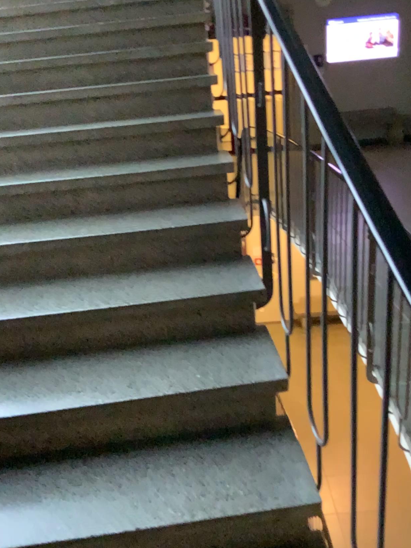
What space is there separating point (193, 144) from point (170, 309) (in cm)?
101

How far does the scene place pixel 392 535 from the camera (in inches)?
38.4

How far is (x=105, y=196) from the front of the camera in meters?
2.19

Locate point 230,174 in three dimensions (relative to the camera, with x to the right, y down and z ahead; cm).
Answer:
(10, -40, 216)

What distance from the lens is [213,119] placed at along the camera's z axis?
249 cm

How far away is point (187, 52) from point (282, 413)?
2102mm

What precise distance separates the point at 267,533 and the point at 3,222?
1.55m

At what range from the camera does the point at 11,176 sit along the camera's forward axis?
7.70 feet

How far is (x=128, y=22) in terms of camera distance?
123 inches

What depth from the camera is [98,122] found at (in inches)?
101

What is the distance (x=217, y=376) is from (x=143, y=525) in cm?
45

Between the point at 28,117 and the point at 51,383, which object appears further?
the point at 28,117

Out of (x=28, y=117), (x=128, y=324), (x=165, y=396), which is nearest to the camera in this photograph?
(x=165, y=396)

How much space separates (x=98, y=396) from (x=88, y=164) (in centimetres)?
124

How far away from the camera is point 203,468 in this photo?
1410 mm

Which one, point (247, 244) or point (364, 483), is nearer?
point (364, 483)

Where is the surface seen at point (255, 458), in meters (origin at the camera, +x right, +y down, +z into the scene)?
(0.14, 0.50, 1.43)

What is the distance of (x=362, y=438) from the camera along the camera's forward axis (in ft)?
3.53

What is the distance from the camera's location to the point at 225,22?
2.21m

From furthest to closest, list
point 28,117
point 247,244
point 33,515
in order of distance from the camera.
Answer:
1. point 28,117
2. point 247,244
3. point 33,515

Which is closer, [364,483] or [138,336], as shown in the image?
[364,483]

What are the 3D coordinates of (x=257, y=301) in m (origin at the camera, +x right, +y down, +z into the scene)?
(0.17, 0.09, 1.74)

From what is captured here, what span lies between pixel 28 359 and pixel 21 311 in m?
0.16
